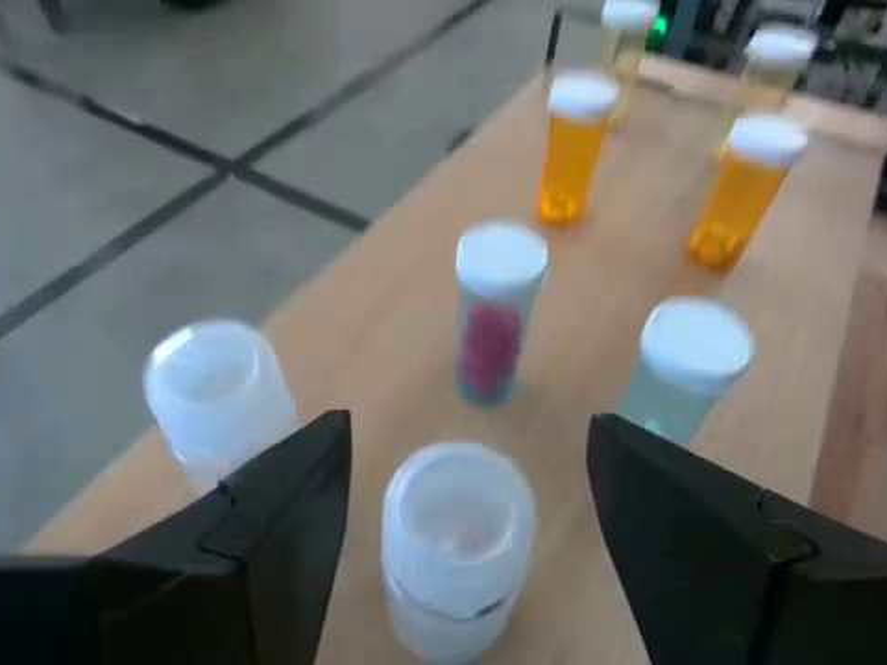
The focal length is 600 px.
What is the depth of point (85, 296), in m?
1.557
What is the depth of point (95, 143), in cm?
203.4
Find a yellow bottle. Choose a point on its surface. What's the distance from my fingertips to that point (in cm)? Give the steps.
Where the fingertips would meet: pixel (482, 442), depth ≈ 11.0 cm
Yellow bottle: pixel (765, 139), depth ≈ 21.5 cm
Ahead = object depth − fingertip depth = 21.5 − 11.0 = 10.5 cm
Right of the fingertips ≈ 11.2 cm
Down from the fingertips ≈ -9.1 cm
Distance = √(ahead² + right² + down²) = √(10.5² + 11.2² + (-9.1)²) = 17.8 cm
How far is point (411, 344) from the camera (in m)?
0.228
